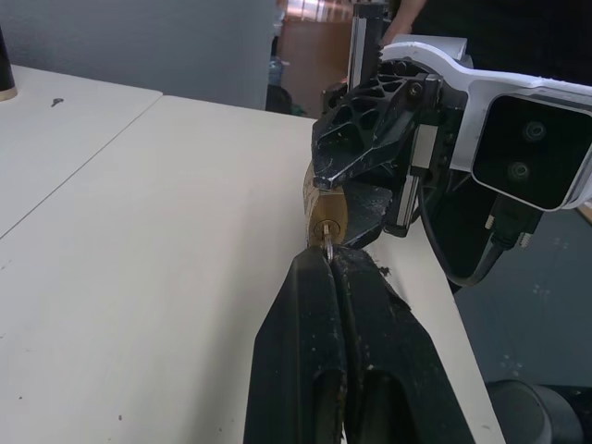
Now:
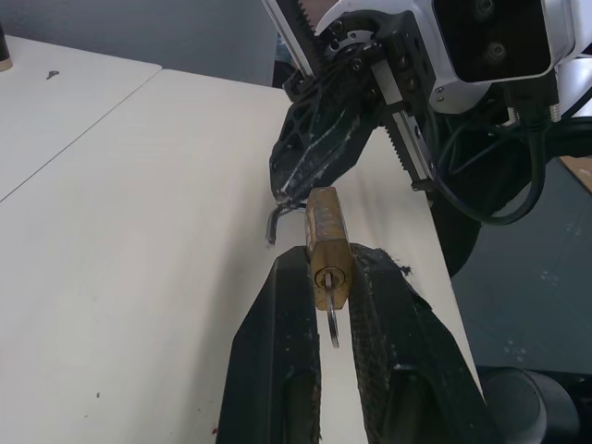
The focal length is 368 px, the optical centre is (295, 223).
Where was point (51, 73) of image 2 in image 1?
[55, 100]
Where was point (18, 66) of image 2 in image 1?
[21, 94]
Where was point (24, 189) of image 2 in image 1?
[35, 215]
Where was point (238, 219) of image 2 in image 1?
[246, 242]
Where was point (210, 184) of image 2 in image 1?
[216, 208]
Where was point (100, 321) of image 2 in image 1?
[117, 345]
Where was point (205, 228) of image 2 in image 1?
[215, 251]
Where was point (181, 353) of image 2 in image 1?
[199, 375]
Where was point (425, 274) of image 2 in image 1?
[429, 291]
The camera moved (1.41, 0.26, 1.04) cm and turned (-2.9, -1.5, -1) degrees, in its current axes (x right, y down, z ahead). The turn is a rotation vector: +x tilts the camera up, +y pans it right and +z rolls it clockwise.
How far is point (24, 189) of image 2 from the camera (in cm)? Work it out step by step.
In image 1: (35, 215)
Lens distortion: small
Without the rotation = (35, 215) rotated by (2.9, 1.5, 1) degrees = (49, 192)
Shift in x = 49 - 24 = 25 px
Pixels from centre = 49 - 295 = -246 px
Depth = (focal length × move right - pixels from centre × move ahead) / shift = (368 × 1.41 - (-246) × 1.04) / 25 = (518.88 - (-255.84)) / 25 = 774.72 / 25 = 31.0 cm
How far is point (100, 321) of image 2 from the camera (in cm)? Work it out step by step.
In image 1: (117, 345)
Lens distortion: small
Without the rotation = (117, 345) rotated by (2.9, 1.5, 1) degrees = (129, 320)
Shift in x = 129 - 100 = 29 px
Pixels from centre = 129 - 295 = -166 px
Depth = (focal length × move right - pixels from centre × move ahead) / shift = (368 × 1.41 - (-166) × 1.04) / 29 = (518.88 - (-172.64)) / 29 = 691.52 / 29 = 23.8 cm
